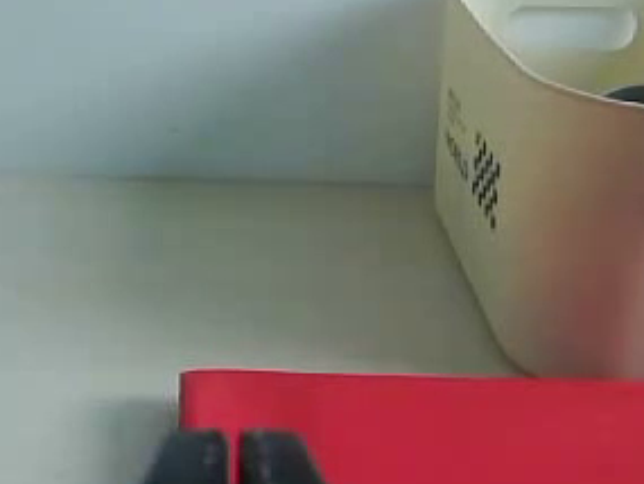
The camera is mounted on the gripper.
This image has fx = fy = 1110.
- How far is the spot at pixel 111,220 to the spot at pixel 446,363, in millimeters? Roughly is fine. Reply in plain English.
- Just about 224 mm.
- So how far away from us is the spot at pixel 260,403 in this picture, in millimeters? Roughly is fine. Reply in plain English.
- 469 mm or so.
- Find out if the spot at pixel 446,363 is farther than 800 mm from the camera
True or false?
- False
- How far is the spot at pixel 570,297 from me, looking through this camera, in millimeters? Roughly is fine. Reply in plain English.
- The depth is 502 mm.
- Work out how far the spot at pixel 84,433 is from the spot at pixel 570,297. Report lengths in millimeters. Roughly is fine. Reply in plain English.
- roughly 219 mm
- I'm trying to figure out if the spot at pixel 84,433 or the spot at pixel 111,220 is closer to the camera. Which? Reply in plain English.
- The spot at pixel 84,433 is closest.
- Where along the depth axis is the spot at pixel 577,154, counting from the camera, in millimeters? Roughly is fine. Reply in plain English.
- Approximately 472 mm.
